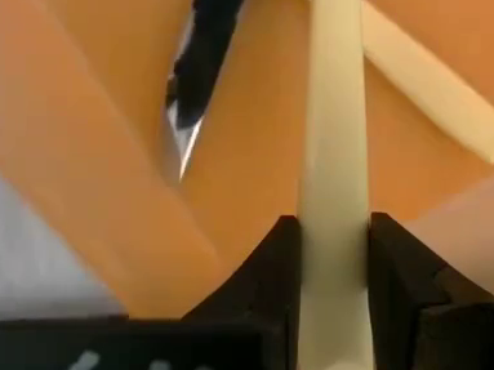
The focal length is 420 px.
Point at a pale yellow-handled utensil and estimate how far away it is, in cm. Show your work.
Pixel: (333, 124)
Opposite edges: (304, 162), (366, 162)
Size in the image = 366 − 304 = 62 px
True size ≈ 1.5 cm
Distance = focal length × true size ÷ size in the image = 420 × 1.5 ÷ 62 = 10.2 cm
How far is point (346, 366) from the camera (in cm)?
9.2
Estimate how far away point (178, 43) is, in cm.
14.4
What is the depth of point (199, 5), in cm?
13.6
